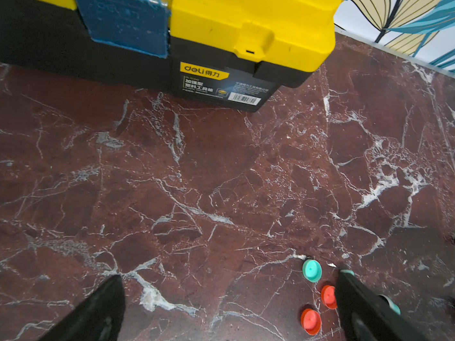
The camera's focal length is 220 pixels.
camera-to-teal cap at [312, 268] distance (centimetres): 31
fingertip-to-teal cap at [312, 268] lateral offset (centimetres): right: 11
